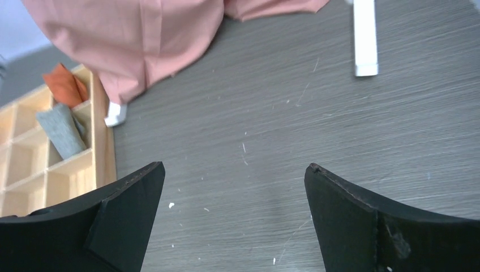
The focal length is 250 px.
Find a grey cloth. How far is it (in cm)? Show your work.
Location: (62, 127)
Opposite edges: (51, 109), (79, 152)
Span in the image = √((79 - 51)² + (152 - 109)²) = 51 px
Real span ≈ 9.6 cm
Distance from the camera = focal length × real span / span in the image = 250 × 9.6 / 51 = 47.1 cm
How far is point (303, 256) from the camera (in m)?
0.318
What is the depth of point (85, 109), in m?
0.497
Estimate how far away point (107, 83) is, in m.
0.489
